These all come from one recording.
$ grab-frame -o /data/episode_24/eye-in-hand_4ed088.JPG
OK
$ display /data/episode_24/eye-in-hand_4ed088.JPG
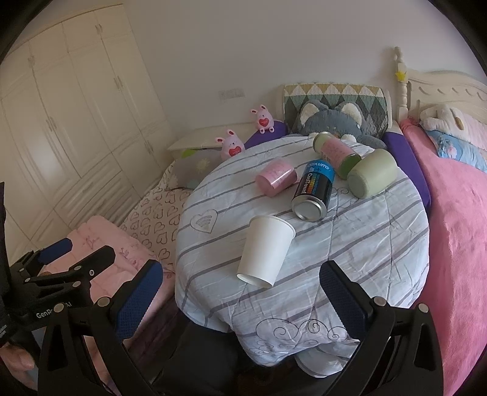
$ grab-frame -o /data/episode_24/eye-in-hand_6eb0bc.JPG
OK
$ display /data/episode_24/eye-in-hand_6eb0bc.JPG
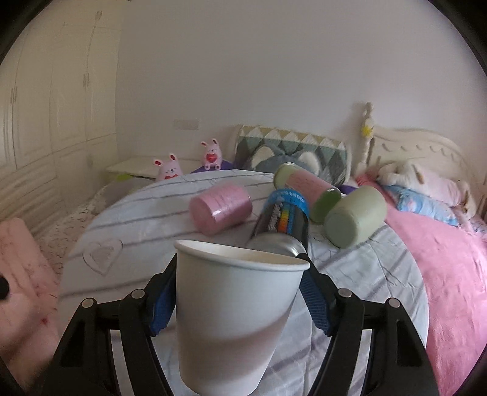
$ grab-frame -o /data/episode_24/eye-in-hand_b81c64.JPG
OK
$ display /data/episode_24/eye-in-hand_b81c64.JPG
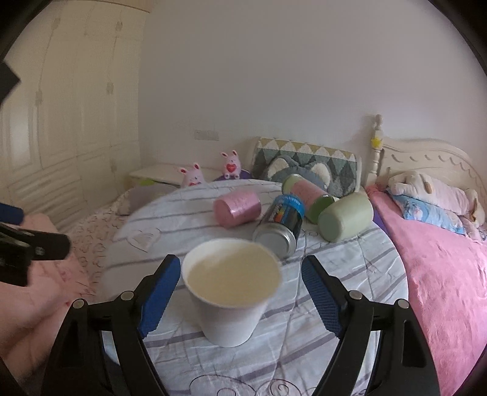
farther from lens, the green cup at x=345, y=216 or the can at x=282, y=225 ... The green cup
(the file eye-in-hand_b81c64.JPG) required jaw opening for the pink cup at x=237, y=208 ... 8.5 centimetres
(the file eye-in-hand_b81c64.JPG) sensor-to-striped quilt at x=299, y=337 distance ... 14.8 centimetres
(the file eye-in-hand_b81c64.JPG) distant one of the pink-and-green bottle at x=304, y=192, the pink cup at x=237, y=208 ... The pink-and-green bottle
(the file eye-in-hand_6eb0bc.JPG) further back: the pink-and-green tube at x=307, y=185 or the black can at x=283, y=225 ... The pink-and-green tube
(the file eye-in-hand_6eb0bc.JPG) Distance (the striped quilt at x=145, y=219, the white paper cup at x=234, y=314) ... 24.8 centimetres
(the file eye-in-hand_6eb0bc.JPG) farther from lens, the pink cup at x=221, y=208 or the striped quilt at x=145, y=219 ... The striped quilt
